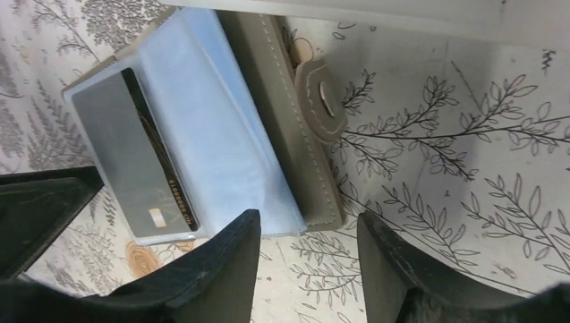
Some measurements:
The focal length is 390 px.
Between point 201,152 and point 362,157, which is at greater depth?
Point 201,152
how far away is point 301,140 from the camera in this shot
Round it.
0.15 m
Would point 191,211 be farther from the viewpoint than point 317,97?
Yes
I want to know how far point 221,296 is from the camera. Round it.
0.09 m
